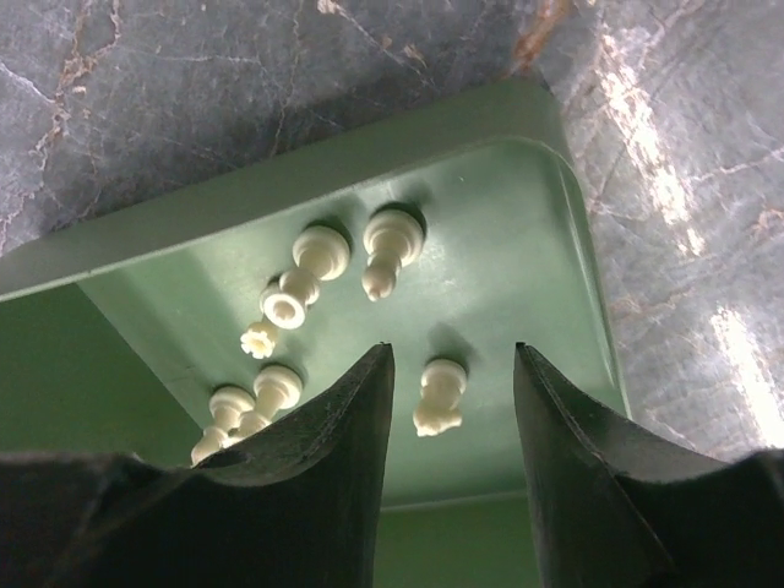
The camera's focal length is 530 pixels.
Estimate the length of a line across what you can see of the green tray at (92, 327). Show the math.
Real span ≈ 19.9 cm
Edge pixels: (23, 449), (591, 258)
Span in pixels = √((591 - 23)² + (449 - 258)²) = 599 px
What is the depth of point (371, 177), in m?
0.105
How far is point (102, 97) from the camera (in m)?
0.162
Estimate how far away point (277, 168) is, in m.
0.145
